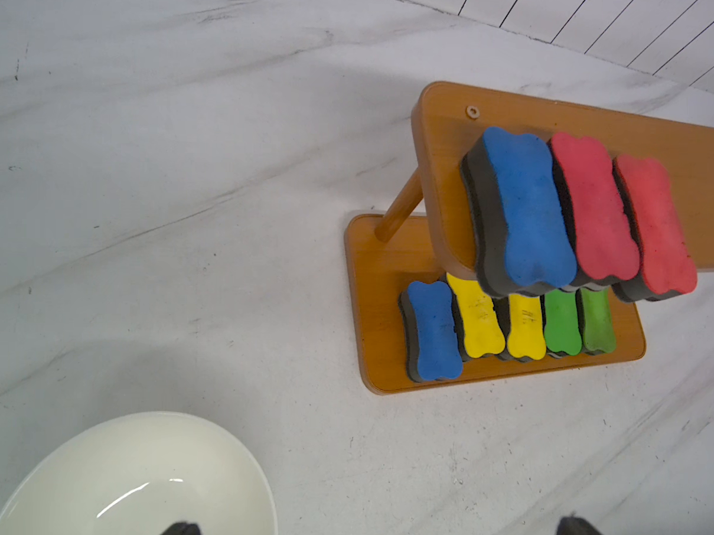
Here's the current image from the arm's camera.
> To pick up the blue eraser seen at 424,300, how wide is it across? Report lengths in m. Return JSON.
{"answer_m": 0.037}
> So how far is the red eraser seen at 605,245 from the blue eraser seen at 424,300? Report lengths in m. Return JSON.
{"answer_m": 0.135}
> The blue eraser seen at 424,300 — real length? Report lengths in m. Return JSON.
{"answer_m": 0.067}
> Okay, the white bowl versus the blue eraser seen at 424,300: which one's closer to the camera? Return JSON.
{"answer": "white bowl"}
